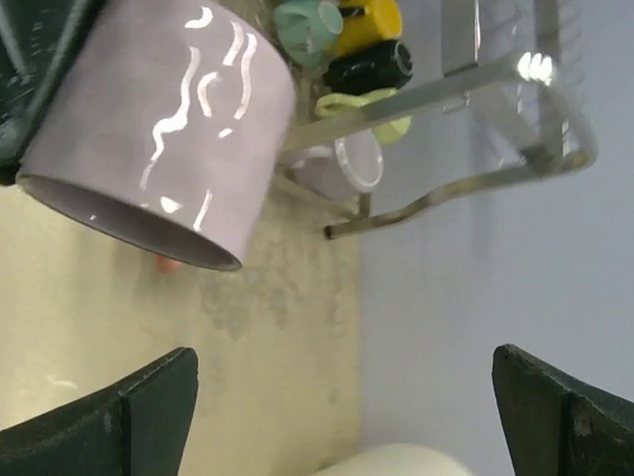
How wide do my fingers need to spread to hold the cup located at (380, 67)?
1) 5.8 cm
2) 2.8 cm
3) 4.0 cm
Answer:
1)
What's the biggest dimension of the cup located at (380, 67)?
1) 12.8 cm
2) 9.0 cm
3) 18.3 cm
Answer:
1)
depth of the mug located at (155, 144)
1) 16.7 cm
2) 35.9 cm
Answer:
1)
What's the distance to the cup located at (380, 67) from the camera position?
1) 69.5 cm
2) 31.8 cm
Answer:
1)
